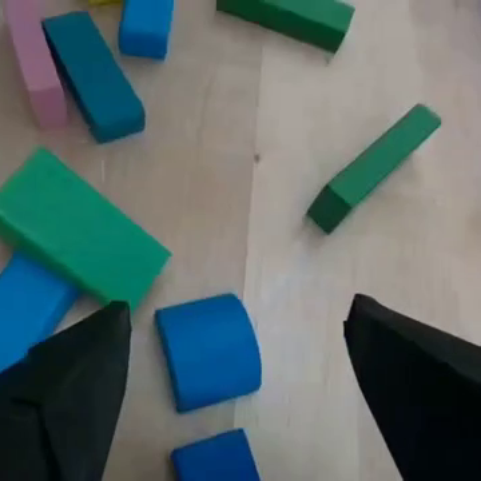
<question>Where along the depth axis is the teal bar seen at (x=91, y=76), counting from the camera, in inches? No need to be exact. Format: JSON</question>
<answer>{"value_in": 8}</answer>
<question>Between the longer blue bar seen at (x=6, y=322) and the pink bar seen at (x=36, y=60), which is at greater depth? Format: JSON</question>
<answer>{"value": "pink bar"}</answer>
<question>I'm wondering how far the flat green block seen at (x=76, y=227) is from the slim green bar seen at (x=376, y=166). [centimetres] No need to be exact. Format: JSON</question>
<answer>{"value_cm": 13}</answer>
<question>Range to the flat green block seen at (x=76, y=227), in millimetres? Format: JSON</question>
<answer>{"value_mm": 148}</answer>
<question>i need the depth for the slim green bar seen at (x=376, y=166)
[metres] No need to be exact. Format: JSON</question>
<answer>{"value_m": 0.19}</answer>
